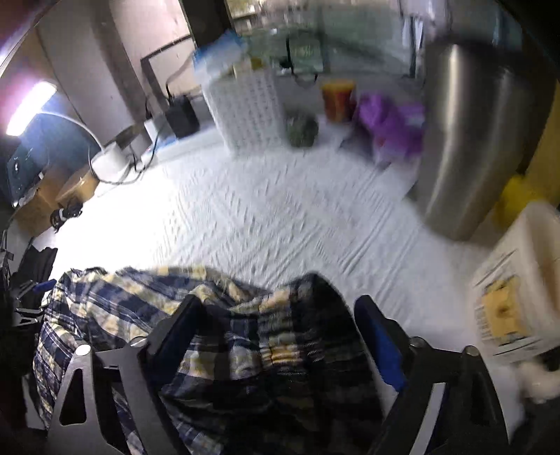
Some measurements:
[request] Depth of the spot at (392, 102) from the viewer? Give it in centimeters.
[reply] 16.4 centimeters from the camera.
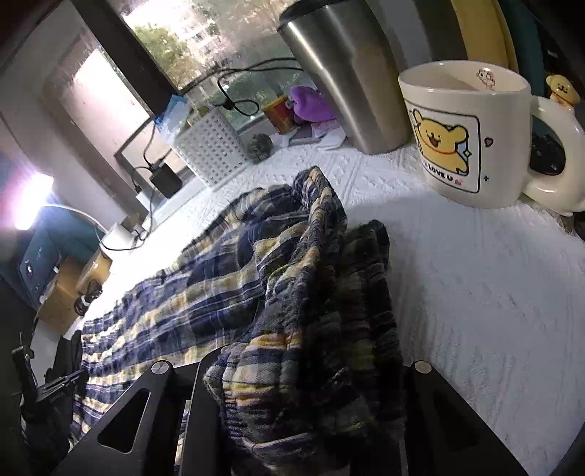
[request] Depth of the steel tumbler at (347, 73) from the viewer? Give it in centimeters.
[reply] 14.0 centimeters from the camera.
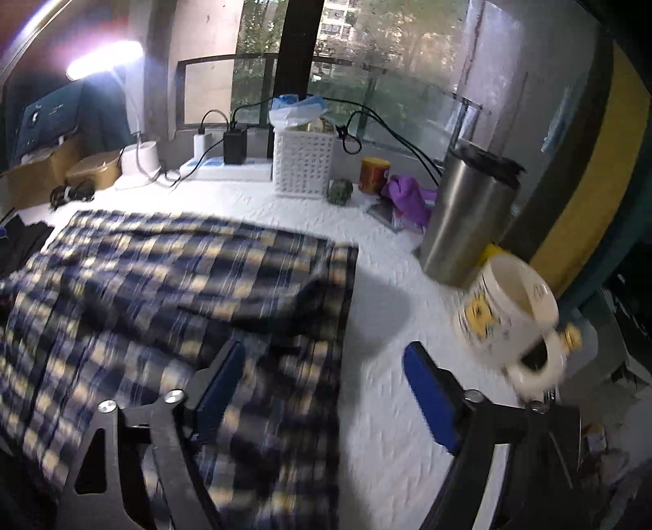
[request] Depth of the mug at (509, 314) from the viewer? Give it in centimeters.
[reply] 16.5 centimeters from the camera.
